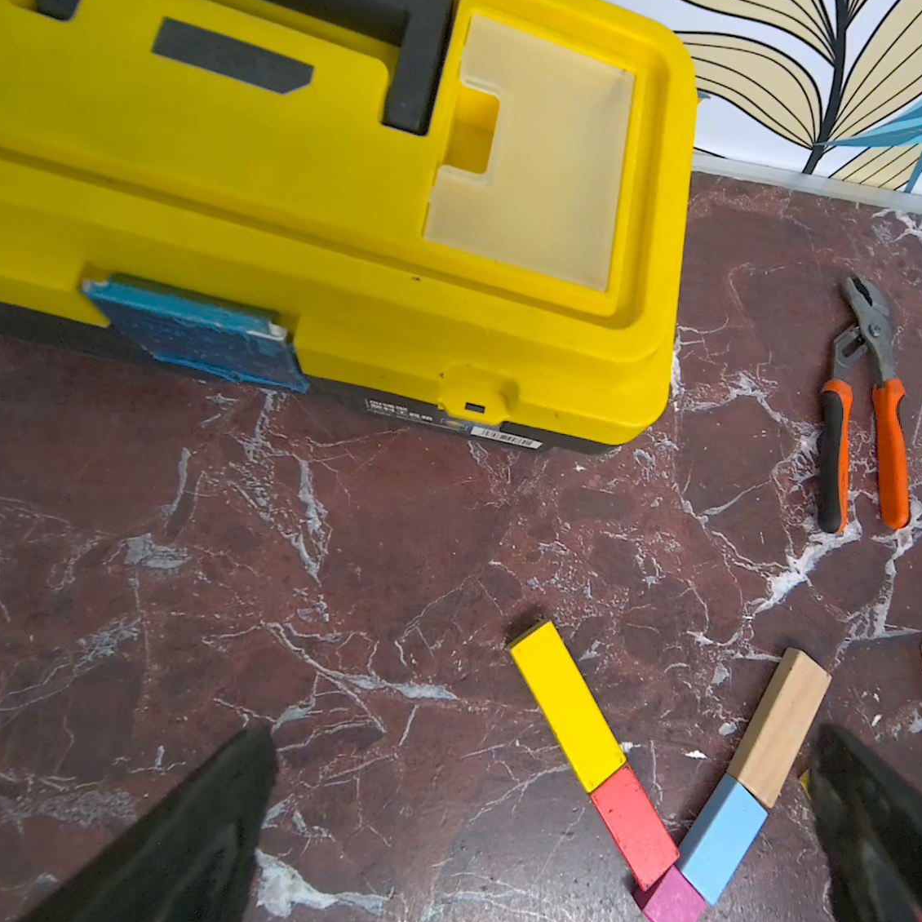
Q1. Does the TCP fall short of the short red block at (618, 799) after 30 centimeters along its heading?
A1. no

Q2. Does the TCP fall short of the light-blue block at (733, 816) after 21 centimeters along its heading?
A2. no

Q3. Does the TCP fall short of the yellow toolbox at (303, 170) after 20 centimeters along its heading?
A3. no

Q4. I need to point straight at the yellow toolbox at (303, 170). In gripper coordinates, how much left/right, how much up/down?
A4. 7.9 centimeters to the left and 8.0 centimeters up

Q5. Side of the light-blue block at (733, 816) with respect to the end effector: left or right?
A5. right

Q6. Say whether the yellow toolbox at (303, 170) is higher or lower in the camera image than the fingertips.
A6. higher

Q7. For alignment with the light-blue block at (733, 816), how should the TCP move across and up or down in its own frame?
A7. 12.0 centimeters to the right and 26.0 centimeters down

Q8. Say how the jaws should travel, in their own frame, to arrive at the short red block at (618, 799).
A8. 4.7 centimeters to the right, 23.7 centimeters down and 13.8 centimeters forward

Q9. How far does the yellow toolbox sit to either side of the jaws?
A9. 7.9 centimeters to the left

